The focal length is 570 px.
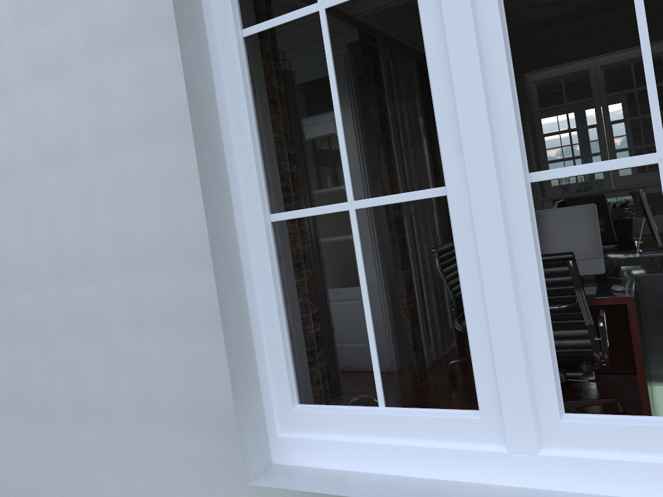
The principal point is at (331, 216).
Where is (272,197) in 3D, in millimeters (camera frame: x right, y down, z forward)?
(-330, -105, 3194)

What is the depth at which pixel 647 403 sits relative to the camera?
299cm

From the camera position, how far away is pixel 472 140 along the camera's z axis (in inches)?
53.0

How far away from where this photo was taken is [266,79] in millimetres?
3293

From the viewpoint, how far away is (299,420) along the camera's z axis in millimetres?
1660

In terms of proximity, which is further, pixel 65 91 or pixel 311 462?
pixel 65 91

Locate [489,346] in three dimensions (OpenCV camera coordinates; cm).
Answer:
(38, 31, 138)

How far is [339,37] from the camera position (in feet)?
15.6

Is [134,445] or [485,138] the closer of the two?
[485,138]

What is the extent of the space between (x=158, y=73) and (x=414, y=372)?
10.6 feet

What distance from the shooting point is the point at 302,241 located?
3375 mm

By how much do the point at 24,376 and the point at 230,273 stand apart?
56.1 inches

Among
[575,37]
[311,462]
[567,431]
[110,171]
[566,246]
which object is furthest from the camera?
[575,37]

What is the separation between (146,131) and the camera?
2.02 metres

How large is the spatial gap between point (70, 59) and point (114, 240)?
712 mm

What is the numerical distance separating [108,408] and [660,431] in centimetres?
189

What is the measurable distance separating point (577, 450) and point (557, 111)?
616cm

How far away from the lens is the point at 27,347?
245 cm

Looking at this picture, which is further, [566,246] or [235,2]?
[566,246]

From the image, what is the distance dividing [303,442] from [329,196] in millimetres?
3449

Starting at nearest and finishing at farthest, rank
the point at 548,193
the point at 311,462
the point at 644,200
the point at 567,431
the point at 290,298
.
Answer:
1. the point at 567,431
2. the point at 311,462
3. the point at 290,298
4. the point at 644,200
5. the point at 548,193

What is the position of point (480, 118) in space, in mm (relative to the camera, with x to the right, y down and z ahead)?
(347, -229, 1333)

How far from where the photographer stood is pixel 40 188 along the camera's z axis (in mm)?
2324
